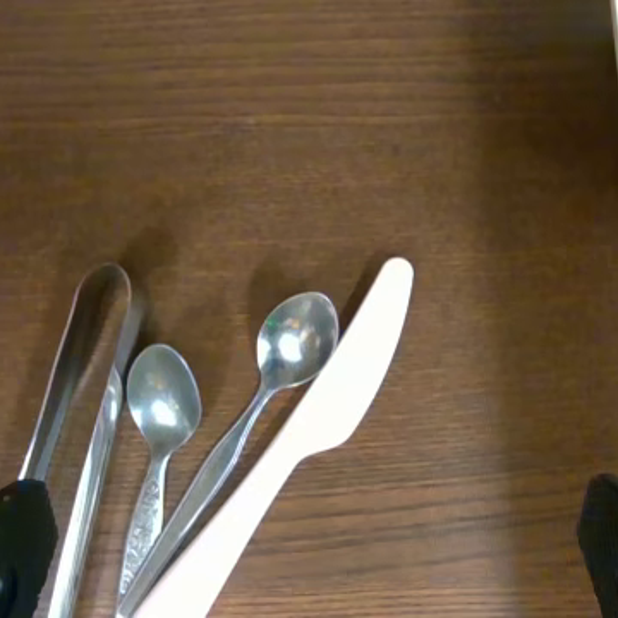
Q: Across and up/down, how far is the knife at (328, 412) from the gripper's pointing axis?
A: It's 0.2 inches right and 2.1 inches down.
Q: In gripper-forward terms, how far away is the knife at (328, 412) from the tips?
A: The knife at (328, 412): 3.9 inches.
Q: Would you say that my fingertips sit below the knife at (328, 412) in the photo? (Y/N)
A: Y.
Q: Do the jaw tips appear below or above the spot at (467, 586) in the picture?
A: In the picture, the jaw tips are above the spot at (467, 586).
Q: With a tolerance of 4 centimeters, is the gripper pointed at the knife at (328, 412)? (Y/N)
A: N
